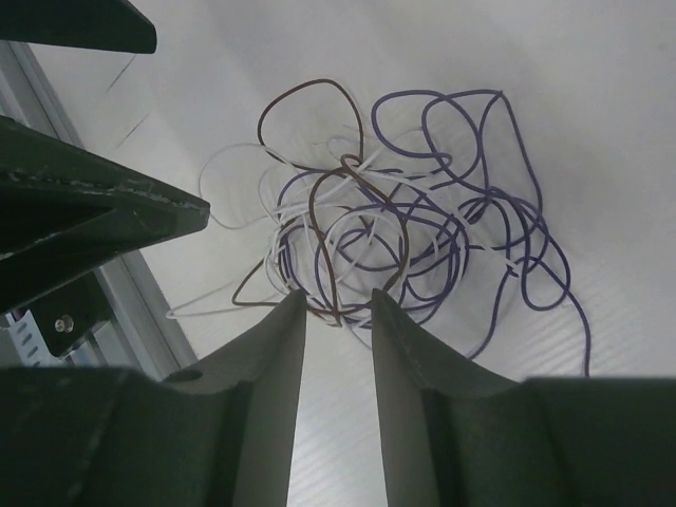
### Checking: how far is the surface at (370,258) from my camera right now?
around 232 mm

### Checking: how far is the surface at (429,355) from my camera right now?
around 88 mm

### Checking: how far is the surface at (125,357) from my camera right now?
around 307 mm

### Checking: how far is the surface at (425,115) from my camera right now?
around 218 mm

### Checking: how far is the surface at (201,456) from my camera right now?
around 48 mm

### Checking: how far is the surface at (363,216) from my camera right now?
around 233 mm

